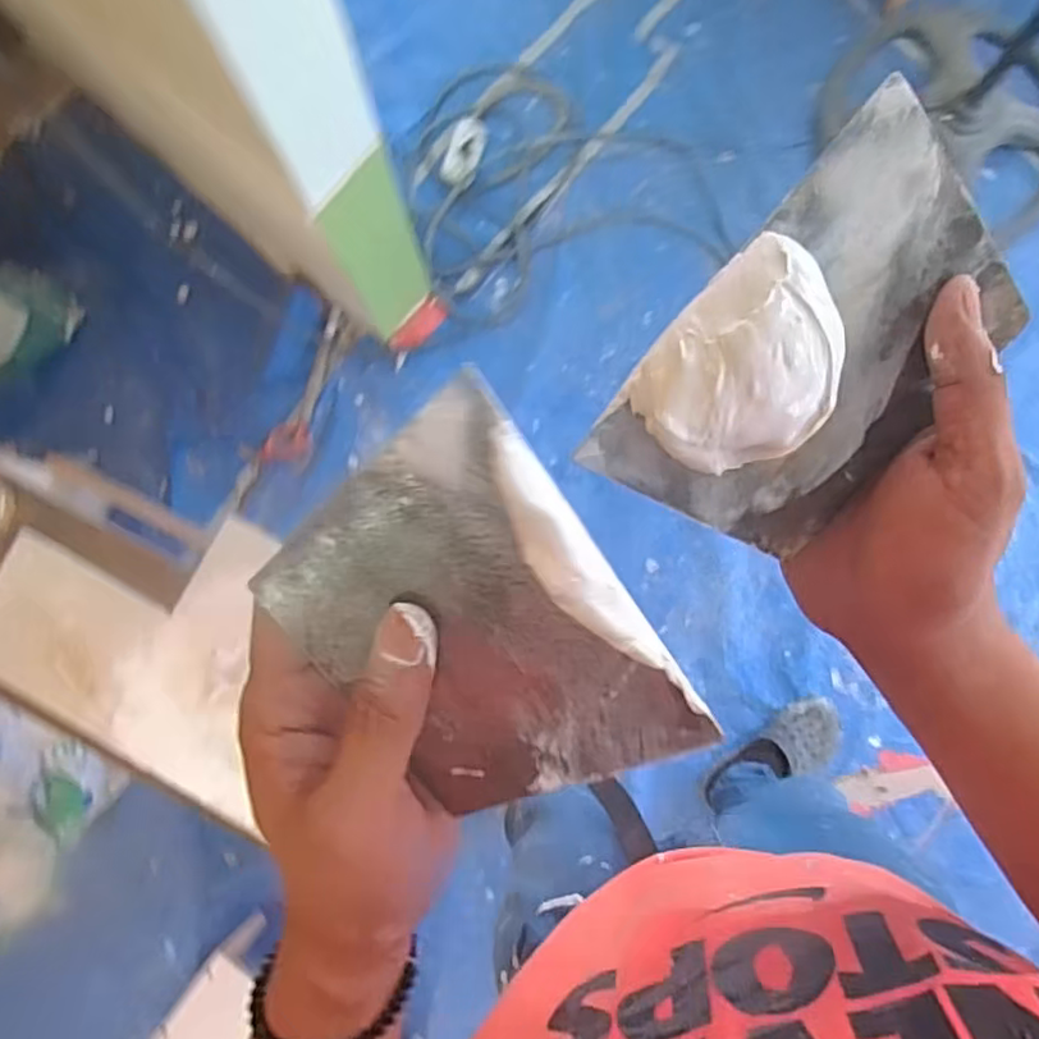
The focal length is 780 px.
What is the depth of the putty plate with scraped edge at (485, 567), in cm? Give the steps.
Opposite edges: (456, 375), (711, 744)
Actual span: about 14.0 cm
Span in pixels = sqrt((711 - 456)^2 + (744 - 375)^2) = 449 px
Distance from the camera = focal length * actual span / span in pixels = 780 * 14.0 / 449 = 24.3 cm
